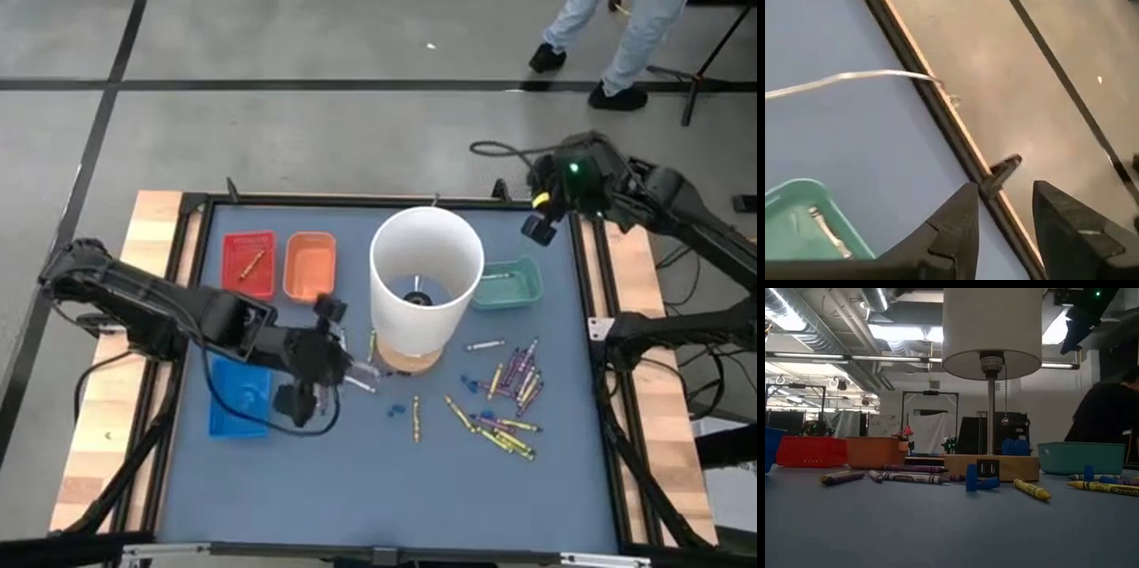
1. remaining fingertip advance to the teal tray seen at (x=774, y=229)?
About 0.170m
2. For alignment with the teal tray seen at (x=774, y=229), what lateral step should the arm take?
Left by 0.212m
